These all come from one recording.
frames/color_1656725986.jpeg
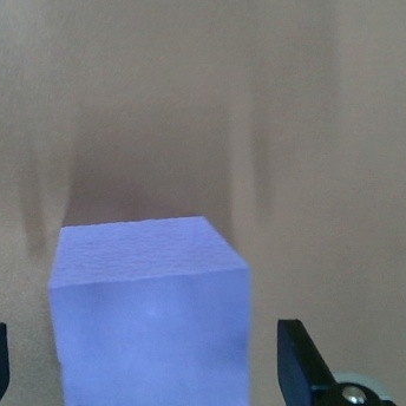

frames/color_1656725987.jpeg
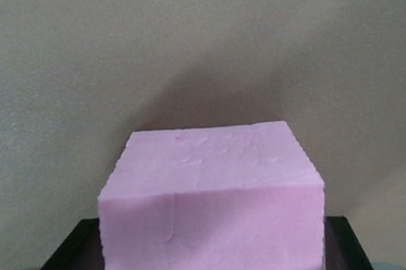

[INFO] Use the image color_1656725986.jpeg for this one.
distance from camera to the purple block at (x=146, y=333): 5.1 inches.
